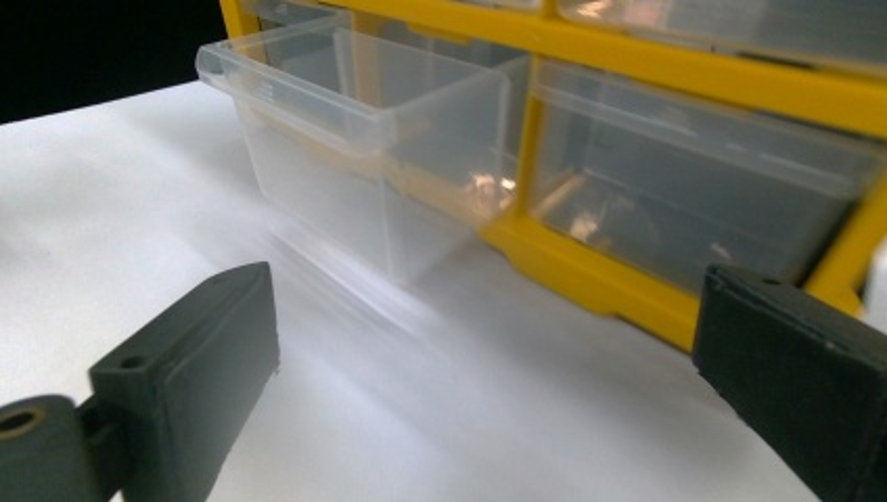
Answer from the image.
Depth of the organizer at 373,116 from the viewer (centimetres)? 14.4cm.
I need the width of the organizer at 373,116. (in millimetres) 131mm.
